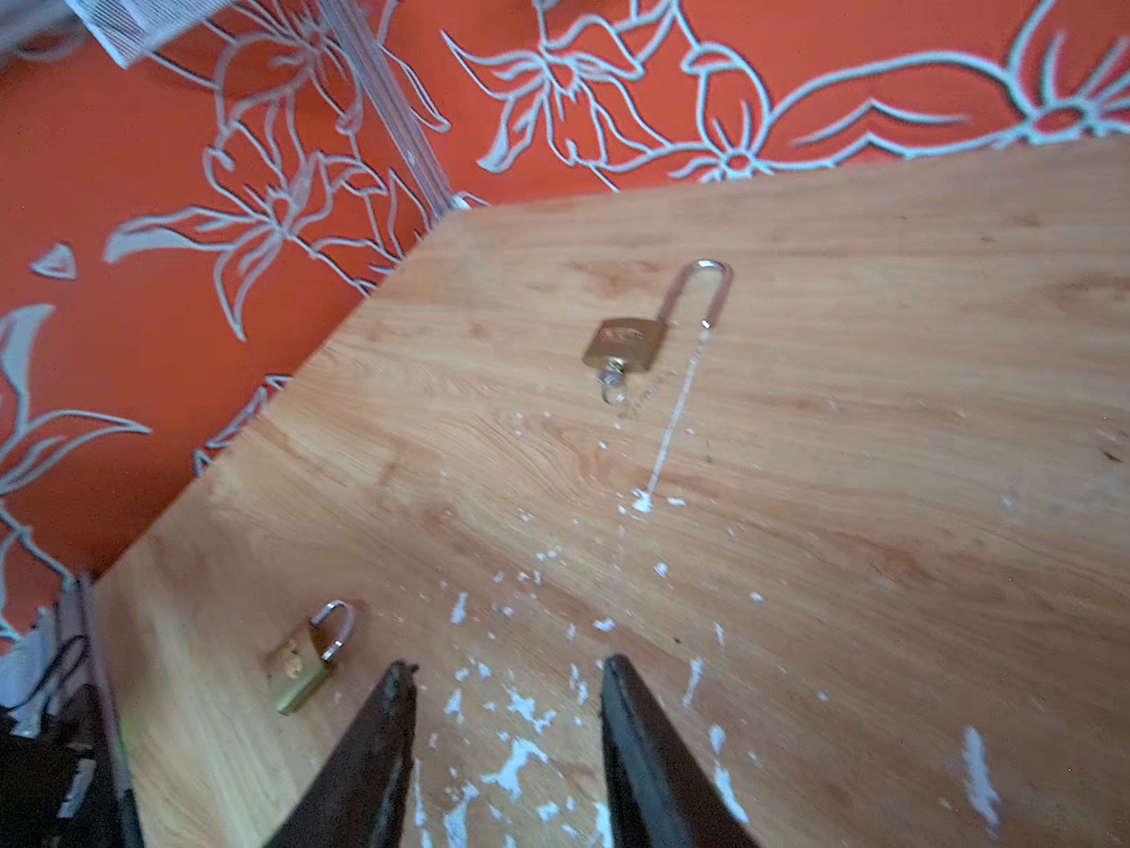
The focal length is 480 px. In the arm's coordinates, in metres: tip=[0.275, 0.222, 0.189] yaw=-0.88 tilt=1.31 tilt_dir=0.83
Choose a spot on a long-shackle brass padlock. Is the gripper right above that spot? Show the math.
Long-shackle brass padlock: pixel (625, 344)
Where the gripper would land: (687, 822)
Error right in the picture ≈ 0.031 m (as if seen from straight overhead; perspective puts the point's pixel left of the landing spot)
Error up in the picture ≈ 0.285 m
Picture right, in the arm's axes = (cos(yaw), sin(yaw)) = (cos(-0.88), sin(-0.88)) = (0.637, -0.771)
Picture up, in the arm's axes = (-sin(yaw), cos(yaw)) = (0.771, 0.637)
Move = error right * picture right + error up * picture up = 0.031 * (0.637, -0.771) + 0.285 * (0.771, 0.637) = (0.239, 0.158) m
Target = tip + move = (0.275, 0.222) + (0.239, 0.158) = (0.514, 0.380) m
Length of the move = sqrt(0.239^2 + 0.158^2) = 0.287 m
Lined up (within 0.02 m)? 0.287 >= 0.02, so no
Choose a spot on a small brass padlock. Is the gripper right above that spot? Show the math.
Small brass padlock: pixel (304, 662)
Where the gripper would land: (687, 822)
Error right in the picture ≈ -0.238 m
Error up in the picture ≈ 0.095 m
Picture right, in the arm's axes = (cos(yaw), sin(yaw)) = (cos(-0.88), sin(-0.88)) = (0.637, -0.771)
Picture up, in the arm's axes = (-sin(yaw), cos(yaw)) = (0.771, 0.637)
Move = error right * picture right + error up * picture up = -0.238 * (0.637, -0.771) + 0.095 * (0.771, 0.637) = (-0.078, 0.244) m
Target = tip + move = (0.275, 0.222) + (-0.078, 0.244) = (0.197, 0.466) m
Length of the move = sqrt((-0.078)^2 + 0.244^2) = 0.256 m
Lined up (within 0.02 m)? 0.256 >= 0.02, so no
